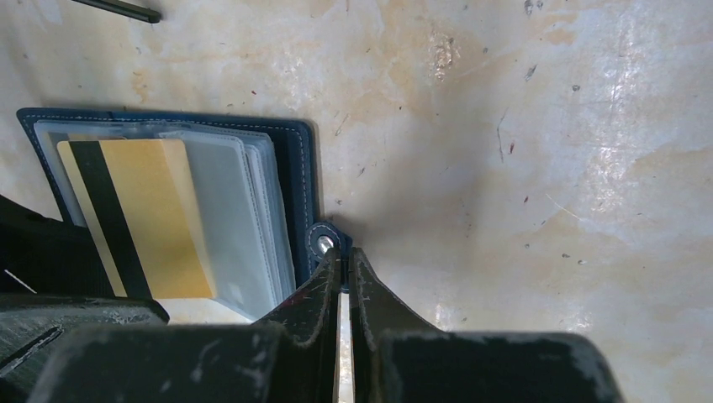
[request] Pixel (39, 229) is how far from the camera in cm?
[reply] 17.3 centimetres
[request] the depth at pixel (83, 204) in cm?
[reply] 17.3 centimetres
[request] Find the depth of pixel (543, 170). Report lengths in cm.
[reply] 11.7 centimetres
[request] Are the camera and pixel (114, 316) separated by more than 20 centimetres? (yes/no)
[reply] No
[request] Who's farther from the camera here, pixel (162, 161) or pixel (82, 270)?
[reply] Pixel (82, 270)
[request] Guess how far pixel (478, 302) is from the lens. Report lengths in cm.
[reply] 14.6 centimetres
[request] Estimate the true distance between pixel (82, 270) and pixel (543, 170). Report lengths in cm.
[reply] 21.4 centimetres
